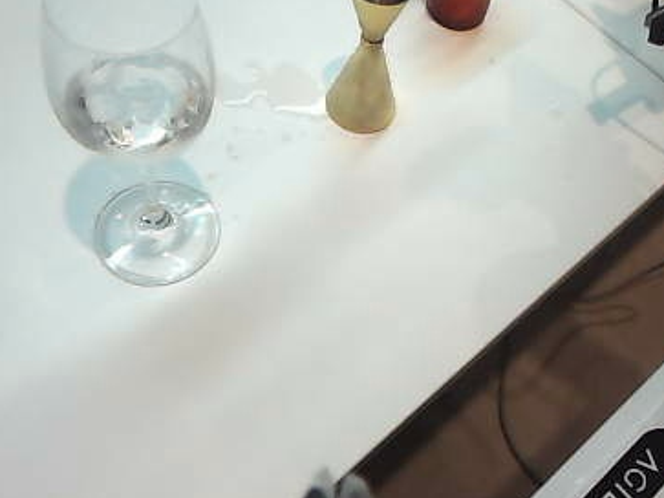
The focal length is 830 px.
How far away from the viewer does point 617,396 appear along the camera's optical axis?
1.423 m

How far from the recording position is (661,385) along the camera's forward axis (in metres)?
0.536

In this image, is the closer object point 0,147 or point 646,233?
point 0,147

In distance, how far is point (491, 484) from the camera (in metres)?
1.336

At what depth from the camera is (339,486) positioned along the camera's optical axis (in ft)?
1.568

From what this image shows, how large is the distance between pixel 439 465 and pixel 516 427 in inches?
5.84

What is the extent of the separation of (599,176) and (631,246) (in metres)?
1.060

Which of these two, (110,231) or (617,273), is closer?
(110,231)

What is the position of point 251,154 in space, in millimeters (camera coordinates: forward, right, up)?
(575, -55, 65)

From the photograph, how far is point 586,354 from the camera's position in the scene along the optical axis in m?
1.457

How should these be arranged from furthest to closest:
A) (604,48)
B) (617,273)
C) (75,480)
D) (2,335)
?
(617,273)
(604,48)
(2,335)
(75,480)

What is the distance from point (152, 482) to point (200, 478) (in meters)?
0.025

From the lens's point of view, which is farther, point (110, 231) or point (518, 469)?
point (518, 469)

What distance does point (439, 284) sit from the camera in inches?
21.19

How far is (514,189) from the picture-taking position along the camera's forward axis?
1.899ft

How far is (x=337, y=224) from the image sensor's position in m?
0.553

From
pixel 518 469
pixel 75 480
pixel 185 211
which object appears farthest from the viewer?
pixel 518 469

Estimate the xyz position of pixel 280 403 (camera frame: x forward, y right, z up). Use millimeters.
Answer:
(494, -29, -89)

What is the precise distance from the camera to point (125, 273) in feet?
1.716

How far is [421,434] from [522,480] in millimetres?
176

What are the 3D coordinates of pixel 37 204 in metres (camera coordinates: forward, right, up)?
(0.543, -0.183, 0.029)

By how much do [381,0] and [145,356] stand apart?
0.249m

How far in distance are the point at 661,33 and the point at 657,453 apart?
10.42 inches
